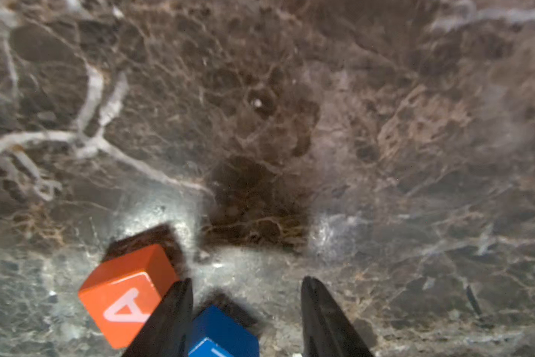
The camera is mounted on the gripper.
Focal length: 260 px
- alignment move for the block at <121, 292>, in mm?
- 46 mm to the left, 1 mm up
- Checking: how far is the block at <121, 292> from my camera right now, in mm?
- 95 mm
